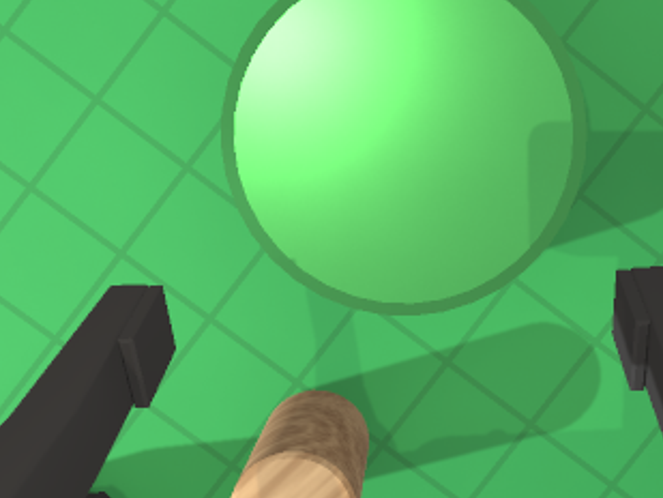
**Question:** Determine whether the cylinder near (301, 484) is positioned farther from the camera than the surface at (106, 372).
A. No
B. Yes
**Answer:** B

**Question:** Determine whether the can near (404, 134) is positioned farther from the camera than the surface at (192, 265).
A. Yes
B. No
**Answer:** B

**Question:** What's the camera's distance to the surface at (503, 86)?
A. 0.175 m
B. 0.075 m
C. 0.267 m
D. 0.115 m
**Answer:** A

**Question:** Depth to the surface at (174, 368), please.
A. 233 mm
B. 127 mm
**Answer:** A

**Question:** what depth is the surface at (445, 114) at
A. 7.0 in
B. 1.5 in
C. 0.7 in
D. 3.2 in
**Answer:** A

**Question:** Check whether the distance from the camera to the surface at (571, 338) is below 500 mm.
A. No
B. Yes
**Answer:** B

